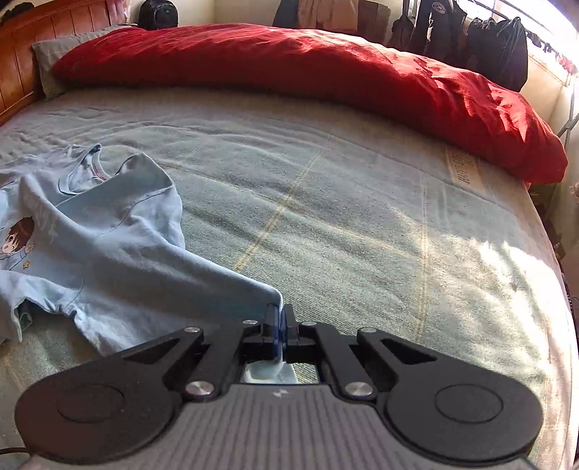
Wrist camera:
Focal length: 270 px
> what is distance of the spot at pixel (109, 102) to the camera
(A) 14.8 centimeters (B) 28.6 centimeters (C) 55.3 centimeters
(C)
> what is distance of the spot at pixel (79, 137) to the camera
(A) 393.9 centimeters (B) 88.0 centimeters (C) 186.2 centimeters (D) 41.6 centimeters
(D)
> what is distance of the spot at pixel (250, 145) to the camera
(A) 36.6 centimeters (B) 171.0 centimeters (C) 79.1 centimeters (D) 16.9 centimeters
(A)
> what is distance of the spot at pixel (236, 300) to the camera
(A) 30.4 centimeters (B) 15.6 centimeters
(B)
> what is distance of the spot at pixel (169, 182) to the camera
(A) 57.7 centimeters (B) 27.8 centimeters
(B)
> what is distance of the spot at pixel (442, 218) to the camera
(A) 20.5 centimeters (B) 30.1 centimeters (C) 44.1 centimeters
(B)
